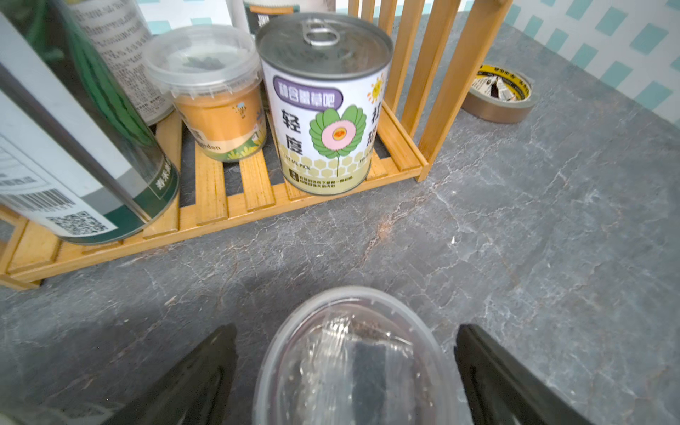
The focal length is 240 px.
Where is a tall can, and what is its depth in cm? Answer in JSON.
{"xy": [327, 55], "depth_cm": 12.5}
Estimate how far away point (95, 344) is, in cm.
13.5
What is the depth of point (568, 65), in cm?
38.2
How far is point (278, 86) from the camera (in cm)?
11.9
